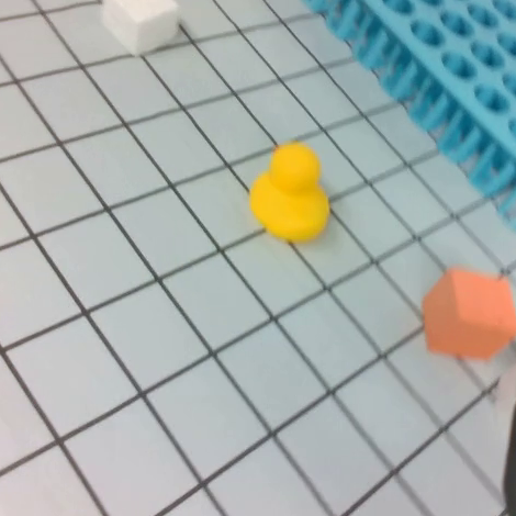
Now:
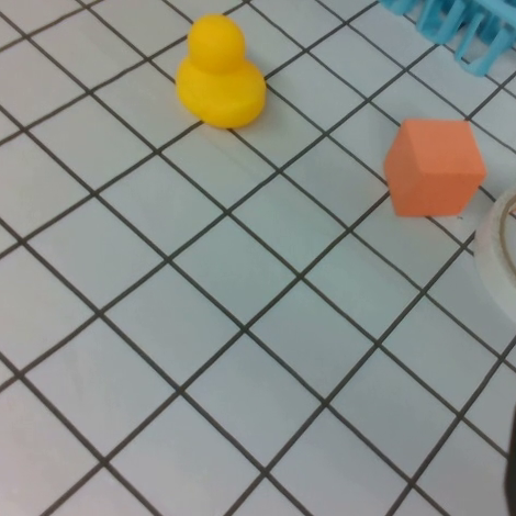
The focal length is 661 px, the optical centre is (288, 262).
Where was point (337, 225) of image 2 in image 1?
[371, 349]
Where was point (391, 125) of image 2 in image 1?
[434, 266]
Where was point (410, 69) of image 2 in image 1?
[459, 218]
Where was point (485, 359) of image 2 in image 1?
[493, 510]
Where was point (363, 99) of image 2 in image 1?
[413, 237]
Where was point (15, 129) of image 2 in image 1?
[99, 207]
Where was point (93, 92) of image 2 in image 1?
[175, 186]
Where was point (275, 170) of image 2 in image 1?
[323, 287]
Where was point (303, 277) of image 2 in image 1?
[333, 393]
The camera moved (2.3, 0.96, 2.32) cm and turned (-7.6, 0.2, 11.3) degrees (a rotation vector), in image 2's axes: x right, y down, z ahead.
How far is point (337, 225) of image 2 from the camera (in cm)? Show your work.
Match in image 1: (371, 349)
Lens distortion: small
Corrected for the turn = (371, 349) rotated by (7.6, -0.2, -11.3) degrees = (375, 244)
Shift in x = 375 - 337 = 38 px
Pixels from centre = 375 - 288 = 87 px
Depth = (focal length · move right - pixels from centre · move ahead) / shift = (661 · 2.3 - 87 · 2.32) / 38 = (1520.3 - 201.84) / 38 = 1318.46 / 38 = 34.7 cm
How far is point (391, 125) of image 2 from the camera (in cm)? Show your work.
Match in image 1: (434, 266)
Lens distortion: small
Corrected for the turn = (434, 266) rotated by (7.6, -0.2, -11.3) degrees = (422, 150)
Shift in x = 422 - 391 = 31 px
Pixels from centre = 422 - 288 = 134 px
Depth = (focal length · move right - pixels from centre · move ahead) / shift = (661 · 2.3 - 134 · 2.32) / 31 = (1520.3 - 310.88) / 31 = 1209.42 / 31 = 39.0 cm
